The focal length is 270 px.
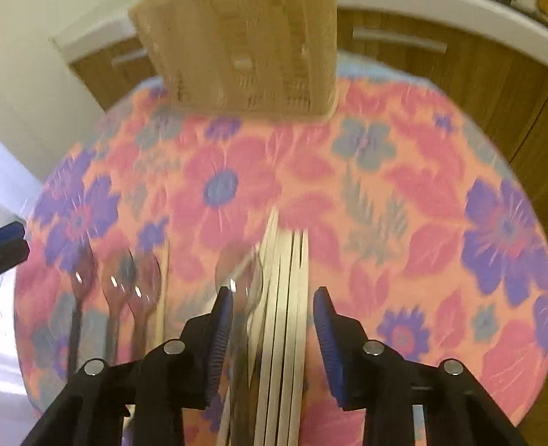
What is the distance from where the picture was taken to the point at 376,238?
19.2 cm

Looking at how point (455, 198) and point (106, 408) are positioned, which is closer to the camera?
point (106, 408)

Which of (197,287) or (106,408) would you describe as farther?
(197,287)

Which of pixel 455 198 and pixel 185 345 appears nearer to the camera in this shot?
pixel 185 345

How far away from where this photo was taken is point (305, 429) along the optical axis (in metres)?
0.14

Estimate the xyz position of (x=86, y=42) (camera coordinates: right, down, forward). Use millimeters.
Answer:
(-402, -391, 382)

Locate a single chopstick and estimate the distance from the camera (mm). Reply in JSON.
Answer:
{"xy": [163, 292], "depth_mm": 197}

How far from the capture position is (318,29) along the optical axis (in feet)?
0.54

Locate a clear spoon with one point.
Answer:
[239, 275]

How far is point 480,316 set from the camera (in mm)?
149

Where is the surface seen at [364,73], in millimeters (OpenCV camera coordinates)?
(109, -181, 283)

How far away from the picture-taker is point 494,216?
0.18 meters

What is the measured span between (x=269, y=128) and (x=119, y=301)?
8.40 inches

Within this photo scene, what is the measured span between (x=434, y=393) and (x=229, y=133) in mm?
266

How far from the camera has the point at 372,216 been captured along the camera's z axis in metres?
0.20

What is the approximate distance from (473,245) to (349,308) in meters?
0.12

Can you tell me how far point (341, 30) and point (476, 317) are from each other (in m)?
0.40

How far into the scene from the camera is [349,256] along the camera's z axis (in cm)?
18.9

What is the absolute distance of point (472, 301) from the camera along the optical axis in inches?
6.14
